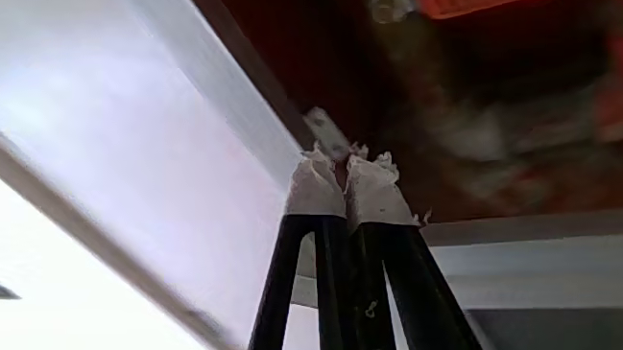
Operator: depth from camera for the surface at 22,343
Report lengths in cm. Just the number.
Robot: 171.0
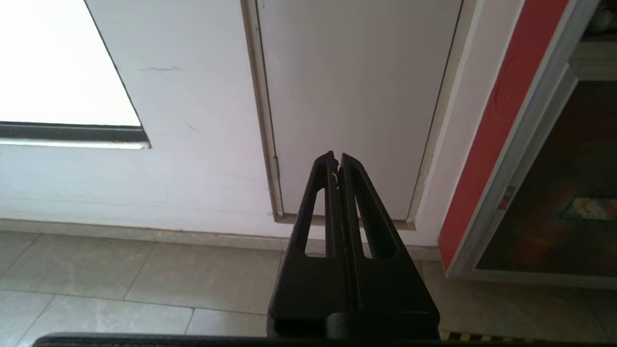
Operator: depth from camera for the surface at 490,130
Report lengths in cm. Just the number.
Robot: 84.1
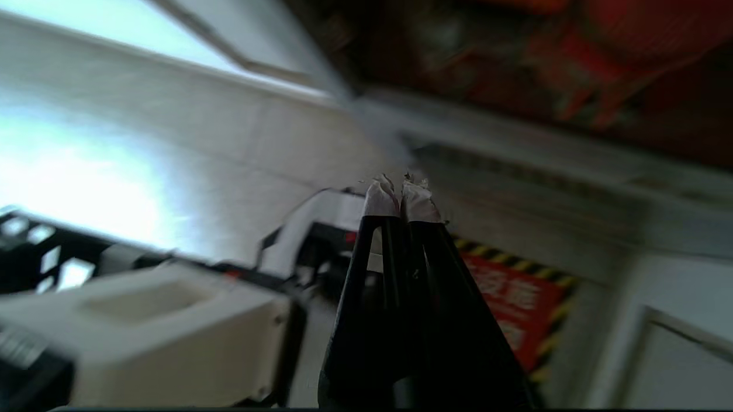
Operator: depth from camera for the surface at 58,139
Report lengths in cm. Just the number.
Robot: 180.3
